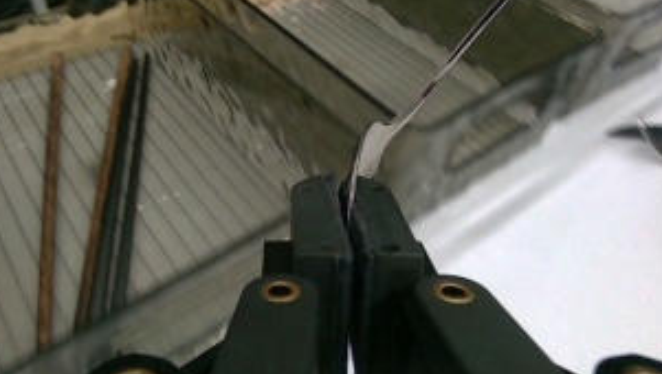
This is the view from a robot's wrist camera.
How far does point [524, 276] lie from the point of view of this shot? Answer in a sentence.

The distance between the lens and point [524, 276] is 24.9 centimeters.

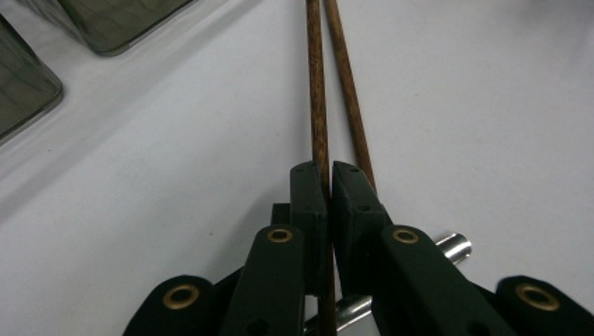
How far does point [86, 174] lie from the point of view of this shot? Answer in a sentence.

The distance between the lens and point [86, 174] is 12.6 centimeters.

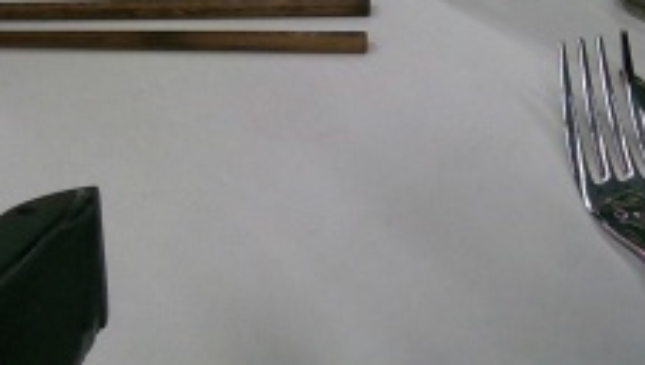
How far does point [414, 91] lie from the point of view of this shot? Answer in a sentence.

The distance between the lens and point [414, 91] is 19.7 centimeters.

